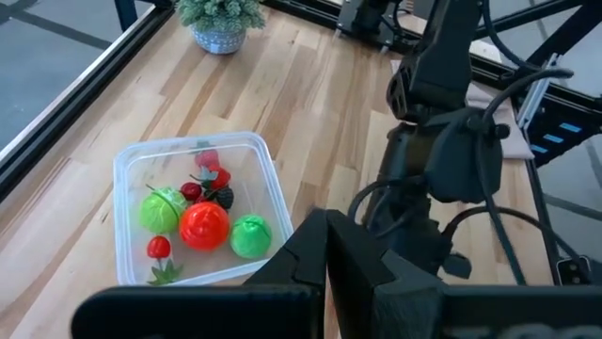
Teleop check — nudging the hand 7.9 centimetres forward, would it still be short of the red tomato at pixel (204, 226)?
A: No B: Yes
B: Yes

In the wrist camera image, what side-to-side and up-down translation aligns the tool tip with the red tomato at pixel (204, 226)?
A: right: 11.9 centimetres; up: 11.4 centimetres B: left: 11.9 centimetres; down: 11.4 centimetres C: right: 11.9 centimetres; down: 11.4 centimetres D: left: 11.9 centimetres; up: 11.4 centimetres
B: left: 11.9 centimetres; down: 11.4 centimetres

